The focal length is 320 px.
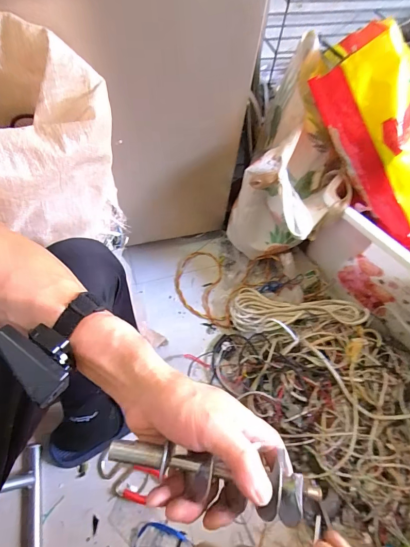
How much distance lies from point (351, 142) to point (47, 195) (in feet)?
1.71

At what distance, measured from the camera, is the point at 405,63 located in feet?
1.64

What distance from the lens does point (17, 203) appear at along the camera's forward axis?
368 millimetres

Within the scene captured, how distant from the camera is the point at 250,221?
2.599ft

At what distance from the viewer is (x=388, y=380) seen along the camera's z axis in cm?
71.6

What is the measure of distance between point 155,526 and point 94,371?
0.53 m

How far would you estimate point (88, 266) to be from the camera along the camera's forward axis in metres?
0.42

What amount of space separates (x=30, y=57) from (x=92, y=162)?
0.15 m

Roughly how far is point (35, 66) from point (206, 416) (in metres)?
0.47

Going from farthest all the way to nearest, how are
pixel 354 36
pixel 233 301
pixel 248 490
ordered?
pixel 233 301 > pixel 354 36 > pixel 248 490

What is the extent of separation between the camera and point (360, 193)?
66.1cm

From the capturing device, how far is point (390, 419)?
0.68 meters

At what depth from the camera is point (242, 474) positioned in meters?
0.23

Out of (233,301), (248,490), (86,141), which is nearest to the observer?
(248,490)

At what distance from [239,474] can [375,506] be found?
626mm

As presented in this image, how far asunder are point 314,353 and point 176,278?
41.2 cm

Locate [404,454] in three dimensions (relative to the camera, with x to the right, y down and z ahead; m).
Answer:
(0.426, 0.385, 0.711)

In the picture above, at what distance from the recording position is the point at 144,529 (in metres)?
0.64

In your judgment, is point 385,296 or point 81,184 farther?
point 385,296

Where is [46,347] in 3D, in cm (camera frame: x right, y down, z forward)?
(-13.4, 6.1, 27.2)

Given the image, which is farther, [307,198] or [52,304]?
[307,198]

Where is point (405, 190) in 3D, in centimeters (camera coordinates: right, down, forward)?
(38.0, -15.8, 60.9)

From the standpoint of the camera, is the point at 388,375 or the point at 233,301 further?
the point at 233,301
